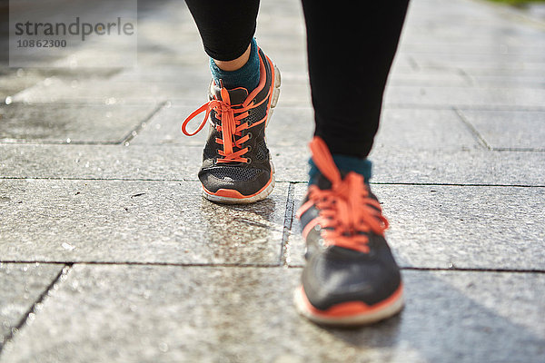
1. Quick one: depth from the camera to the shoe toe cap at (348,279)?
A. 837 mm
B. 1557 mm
A
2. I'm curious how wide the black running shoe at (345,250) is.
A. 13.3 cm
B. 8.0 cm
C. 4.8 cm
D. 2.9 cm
B
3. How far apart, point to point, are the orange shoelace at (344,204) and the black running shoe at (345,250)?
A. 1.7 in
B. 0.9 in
A
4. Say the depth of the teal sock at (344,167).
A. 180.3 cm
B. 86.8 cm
B
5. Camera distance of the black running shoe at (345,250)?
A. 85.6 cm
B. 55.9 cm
A
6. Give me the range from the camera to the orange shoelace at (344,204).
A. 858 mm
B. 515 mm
A
